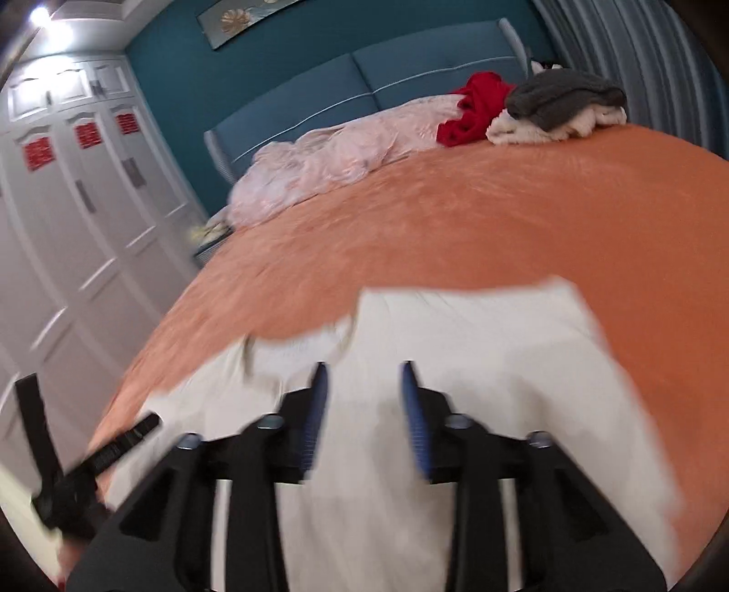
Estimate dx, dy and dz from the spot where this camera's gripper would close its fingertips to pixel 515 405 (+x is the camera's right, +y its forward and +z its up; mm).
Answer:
(86, 8, -26)

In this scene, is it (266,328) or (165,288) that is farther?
(165,288)

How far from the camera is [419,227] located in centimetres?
42.9

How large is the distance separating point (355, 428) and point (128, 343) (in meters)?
1.393

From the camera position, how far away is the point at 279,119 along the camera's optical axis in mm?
1268

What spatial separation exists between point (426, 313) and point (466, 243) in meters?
0.158

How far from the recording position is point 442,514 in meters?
0.109

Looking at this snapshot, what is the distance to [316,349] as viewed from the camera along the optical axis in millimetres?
277

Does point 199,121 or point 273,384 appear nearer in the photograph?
point 273,384

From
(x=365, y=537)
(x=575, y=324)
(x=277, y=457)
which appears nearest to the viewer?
(x=277, y=457)

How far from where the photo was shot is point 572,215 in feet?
0.937

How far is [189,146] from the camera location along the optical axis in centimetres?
145.3

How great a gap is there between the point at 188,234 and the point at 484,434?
2015mm

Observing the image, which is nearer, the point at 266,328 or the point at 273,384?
the point at 273,384

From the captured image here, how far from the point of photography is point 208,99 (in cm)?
124.7

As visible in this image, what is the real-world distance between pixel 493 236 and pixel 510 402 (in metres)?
0.245

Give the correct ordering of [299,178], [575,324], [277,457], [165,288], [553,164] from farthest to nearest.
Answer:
[165,288] → [299,178] → [553,164] → [575,324] → [277,457]

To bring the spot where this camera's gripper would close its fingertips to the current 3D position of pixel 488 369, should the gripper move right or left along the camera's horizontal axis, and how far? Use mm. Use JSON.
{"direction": "right", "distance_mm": 79}

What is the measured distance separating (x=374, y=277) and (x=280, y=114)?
4.560ft

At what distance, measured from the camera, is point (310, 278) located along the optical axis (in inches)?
17.81

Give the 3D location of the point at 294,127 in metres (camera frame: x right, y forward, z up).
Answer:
(-0.372, 1.277, 0.898)

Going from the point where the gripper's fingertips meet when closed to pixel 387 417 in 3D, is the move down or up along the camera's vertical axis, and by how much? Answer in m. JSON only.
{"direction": "down", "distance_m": 0.043}

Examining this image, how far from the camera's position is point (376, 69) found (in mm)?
1119

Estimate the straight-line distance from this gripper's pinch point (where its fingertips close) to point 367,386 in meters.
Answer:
0.078

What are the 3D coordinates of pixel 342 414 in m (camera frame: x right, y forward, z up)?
(-0.016, 0.193, -0.086)

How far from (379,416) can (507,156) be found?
675 mm

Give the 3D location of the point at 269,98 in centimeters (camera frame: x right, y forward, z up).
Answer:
(-52.7, 122.5, 110.4)
